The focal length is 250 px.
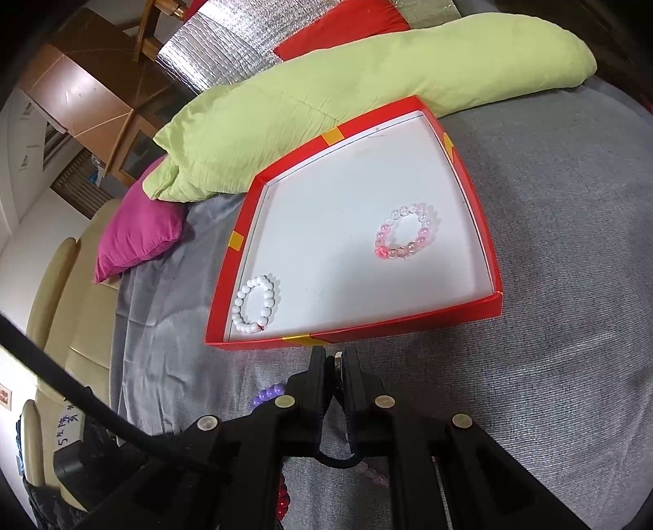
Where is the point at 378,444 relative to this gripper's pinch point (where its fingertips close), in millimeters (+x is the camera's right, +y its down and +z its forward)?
(14, 15, -61)

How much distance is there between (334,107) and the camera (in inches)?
10.46

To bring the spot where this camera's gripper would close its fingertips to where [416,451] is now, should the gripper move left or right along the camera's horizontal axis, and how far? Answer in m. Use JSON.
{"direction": "right", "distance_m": 0.023}

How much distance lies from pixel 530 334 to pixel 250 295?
0.841 ft

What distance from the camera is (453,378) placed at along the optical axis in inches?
4.84

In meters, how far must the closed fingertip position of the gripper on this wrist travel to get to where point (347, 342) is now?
0.045

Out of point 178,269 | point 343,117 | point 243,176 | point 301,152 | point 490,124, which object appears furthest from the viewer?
point 178,269

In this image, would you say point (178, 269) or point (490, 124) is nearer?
point (490, 124)

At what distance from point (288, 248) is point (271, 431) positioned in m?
0.214

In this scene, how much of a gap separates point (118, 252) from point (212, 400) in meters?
0.565

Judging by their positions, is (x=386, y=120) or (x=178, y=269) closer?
(x=386, y=120)

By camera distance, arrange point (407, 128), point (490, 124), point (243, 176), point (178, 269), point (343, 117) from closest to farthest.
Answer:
1. point (490, 124)
2. point (407, 128)
3. point (343, 117)
4. point (243, 176)
5. point (178, 269)

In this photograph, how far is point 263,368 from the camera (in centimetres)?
21.0

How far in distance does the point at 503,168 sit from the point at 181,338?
45.2 centimetres

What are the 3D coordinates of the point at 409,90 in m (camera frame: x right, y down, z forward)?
(0.093, -0.235, 0.220)

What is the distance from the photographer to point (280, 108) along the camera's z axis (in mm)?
278

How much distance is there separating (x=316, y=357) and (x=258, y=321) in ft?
0.430

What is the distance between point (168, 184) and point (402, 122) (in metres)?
0.462

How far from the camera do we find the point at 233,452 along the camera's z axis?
6.4cm

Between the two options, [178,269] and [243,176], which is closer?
[243,176]

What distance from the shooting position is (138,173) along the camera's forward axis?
0.781 m

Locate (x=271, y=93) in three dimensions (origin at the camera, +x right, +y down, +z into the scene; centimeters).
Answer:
(-8.4, -27.4, 26.8)

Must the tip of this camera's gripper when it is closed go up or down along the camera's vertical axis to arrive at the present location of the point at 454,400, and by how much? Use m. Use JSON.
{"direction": "down", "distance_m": 0.027}

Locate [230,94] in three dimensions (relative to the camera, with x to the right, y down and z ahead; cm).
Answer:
(-17.0, -32.7, 30.7)

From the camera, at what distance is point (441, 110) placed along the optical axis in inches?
8.82

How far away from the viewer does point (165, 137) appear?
0.374 metres

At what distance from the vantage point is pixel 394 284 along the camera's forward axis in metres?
0.169
